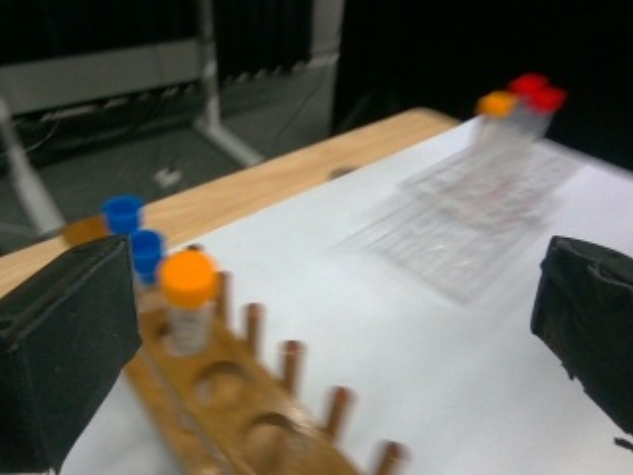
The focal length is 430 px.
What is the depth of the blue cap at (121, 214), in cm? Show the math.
Actual size ≈ 1.5 cm
Edges: (103, 214), (139, 214)
Apparent size = 139 − 103 = 36 px
Distance from the camera = focal length × actual size / apparent size = 430 × 1.5 / 36 = 17.9 cm
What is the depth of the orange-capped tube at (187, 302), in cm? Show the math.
Actual size ≈ 1.7 cm
Edges: (167, 306), (214, 298)
Apparent size = √((214 − 167)² + (306 − 298)²) = 48 px
Distance from the camera = focal length × actual size / apparent size = 430 × 1.7 / 48 = 15.2 cm
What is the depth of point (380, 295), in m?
0.329
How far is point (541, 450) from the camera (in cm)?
24.2
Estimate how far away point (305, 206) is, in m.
0.415
